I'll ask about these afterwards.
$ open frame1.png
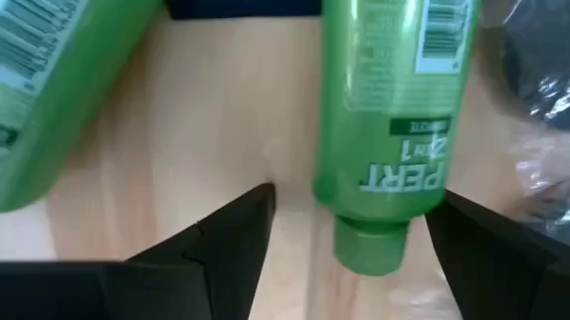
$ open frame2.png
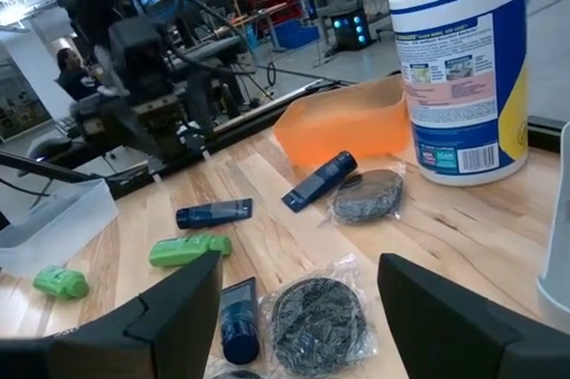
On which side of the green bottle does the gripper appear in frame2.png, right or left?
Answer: Right.
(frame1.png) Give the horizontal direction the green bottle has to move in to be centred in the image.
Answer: Left.
